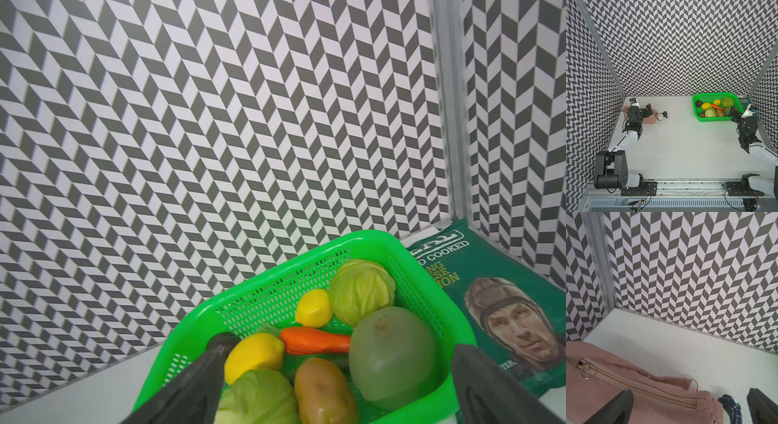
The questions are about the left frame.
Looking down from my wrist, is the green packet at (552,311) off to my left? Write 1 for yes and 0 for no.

0

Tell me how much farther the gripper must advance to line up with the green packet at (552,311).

Looks like 5.4 inches.

